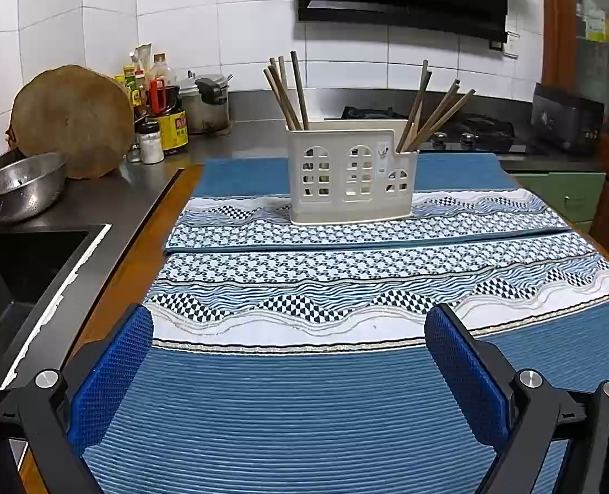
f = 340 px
In this image, the depth of the spot at pixel (237, 166) is roughly 0.690m.
The distance between the lens and the spot at pixel (377, 27) is 1.090m.
A straight line from the spot at pixel (303, 443) to the blue mat @ (286, 433) would be 0.016m long.
